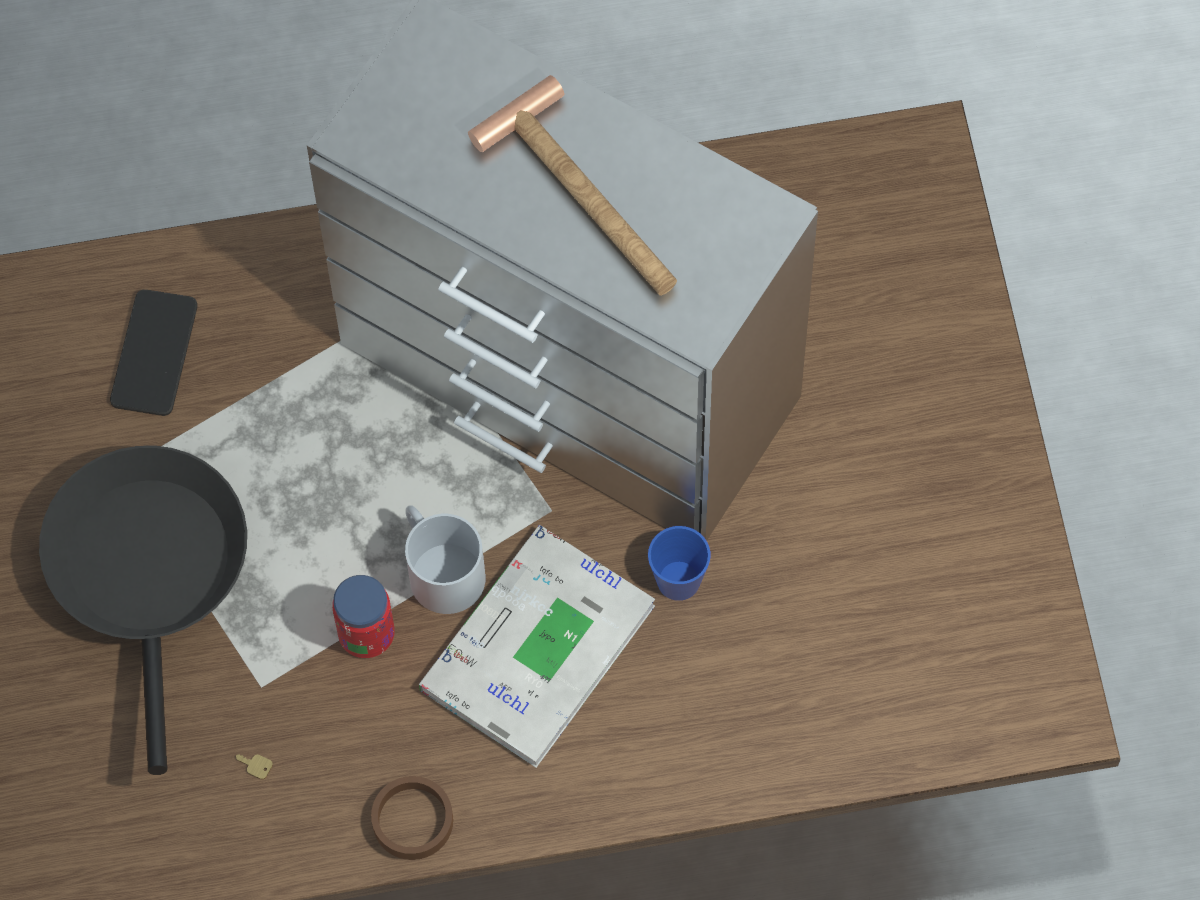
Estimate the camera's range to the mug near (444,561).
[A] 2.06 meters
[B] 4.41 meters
[B]
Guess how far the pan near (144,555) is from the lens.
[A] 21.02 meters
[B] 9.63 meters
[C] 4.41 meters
[C]
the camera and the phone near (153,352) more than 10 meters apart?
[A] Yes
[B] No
[B]
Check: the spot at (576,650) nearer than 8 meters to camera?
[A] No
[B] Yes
[B]
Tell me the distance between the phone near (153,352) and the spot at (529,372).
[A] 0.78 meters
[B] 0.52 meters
[B]
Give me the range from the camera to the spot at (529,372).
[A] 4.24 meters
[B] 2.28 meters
[A]
